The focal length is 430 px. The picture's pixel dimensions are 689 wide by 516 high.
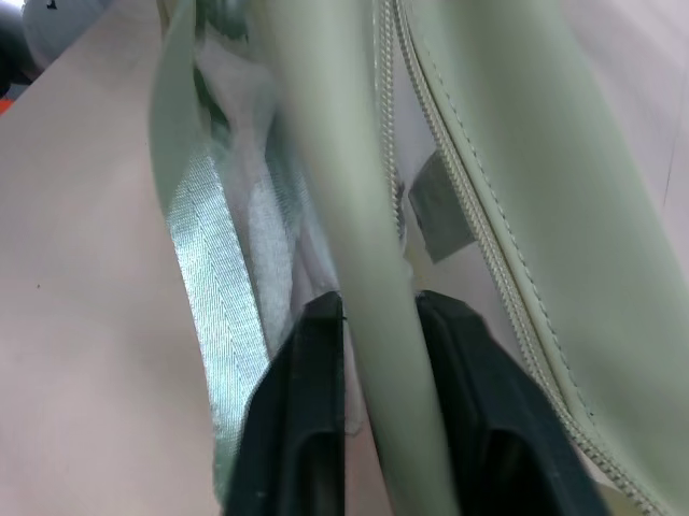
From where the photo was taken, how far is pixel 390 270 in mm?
70

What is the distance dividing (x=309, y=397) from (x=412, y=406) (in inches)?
0.65

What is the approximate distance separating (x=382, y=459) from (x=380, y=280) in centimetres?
3.1

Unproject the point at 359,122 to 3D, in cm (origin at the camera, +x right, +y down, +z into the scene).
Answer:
(0.3, -2.2, 6.8)

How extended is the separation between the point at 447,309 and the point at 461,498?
0.029 m

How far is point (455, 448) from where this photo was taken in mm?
62

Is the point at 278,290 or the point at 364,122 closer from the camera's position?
the point at 364,122

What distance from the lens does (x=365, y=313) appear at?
70 millimetres

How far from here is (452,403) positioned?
0.063 m

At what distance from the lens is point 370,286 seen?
69mm

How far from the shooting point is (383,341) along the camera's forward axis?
0.069 meters

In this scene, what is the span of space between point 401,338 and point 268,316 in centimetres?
4.1

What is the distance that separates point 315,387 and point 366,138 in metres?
0.039

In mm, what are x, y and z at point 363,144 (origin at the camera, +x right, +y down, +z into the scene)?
(4, -18, 67)

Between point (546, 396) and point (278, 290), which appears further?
point (278, 290)

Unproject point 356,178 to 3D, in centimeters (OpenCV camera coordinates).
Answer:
(0.3, -1.2, 6.7)

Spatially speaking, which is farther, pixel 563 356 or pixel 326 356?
pixel 563 356

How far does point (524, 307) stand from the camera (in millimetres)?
84

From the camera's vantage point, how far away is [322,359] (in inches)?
2.57

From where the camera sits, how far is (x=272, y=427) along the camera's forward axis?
0.061 meters
